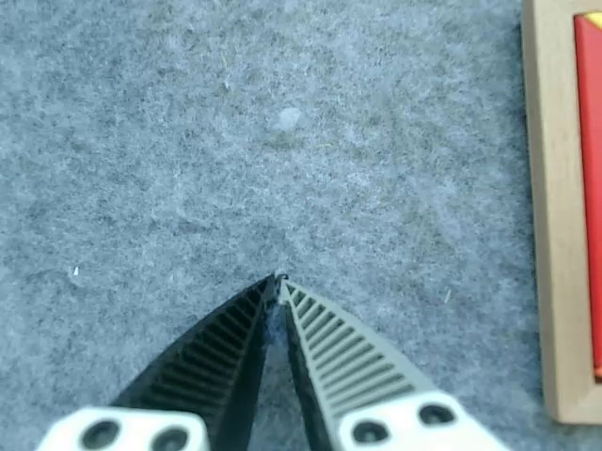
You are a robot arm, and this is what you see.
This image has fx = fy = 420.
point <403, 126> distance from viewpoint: 5.2 inches.
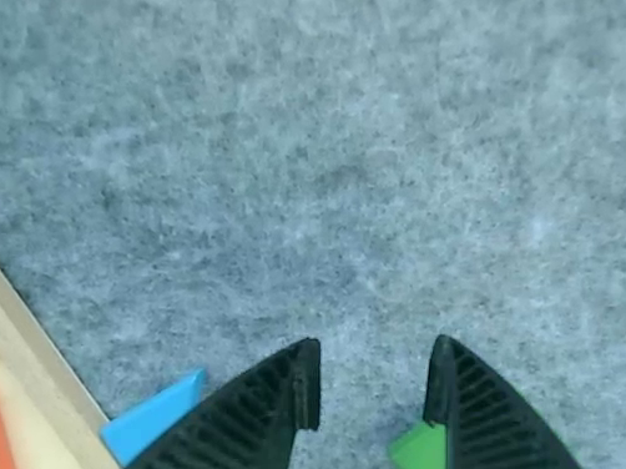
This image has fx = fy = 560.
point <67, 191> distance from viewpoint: 6.2 inches.
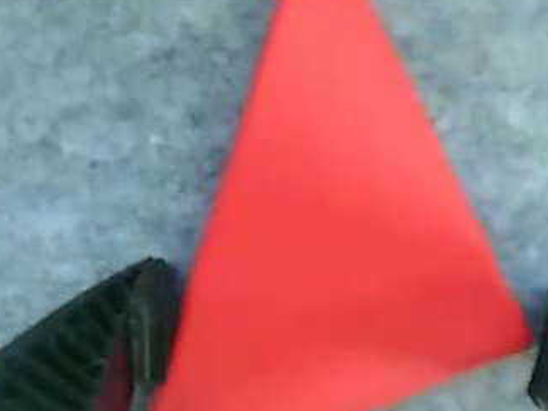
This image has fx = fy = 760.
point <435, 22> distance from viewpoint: 4.2 inches.
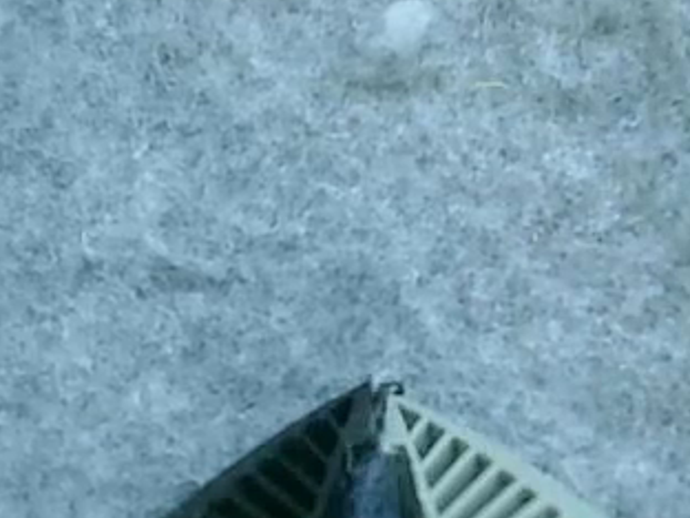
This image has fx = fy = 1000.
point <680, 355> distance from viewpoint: 5.0 inches.
